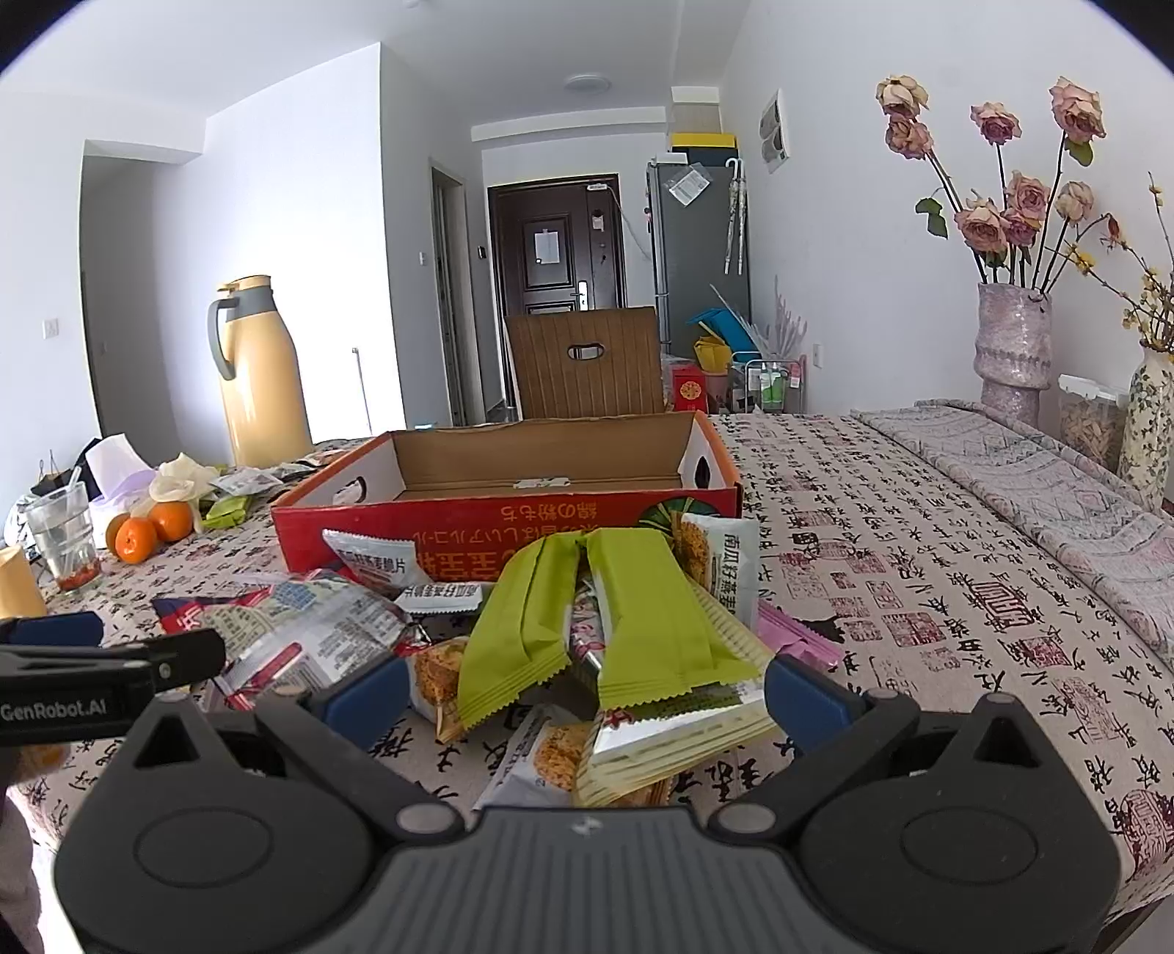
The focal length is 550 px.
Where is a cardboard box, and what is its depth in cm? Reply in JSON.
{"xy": [572, 362], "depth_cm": 133.7}
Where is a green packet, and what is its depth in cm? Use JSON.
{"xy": [515, 650], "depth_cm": 21.0}
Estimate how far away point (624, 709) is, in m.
0.19
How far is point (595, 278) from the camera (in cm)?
455.2
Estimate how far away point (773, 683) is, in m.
0.12
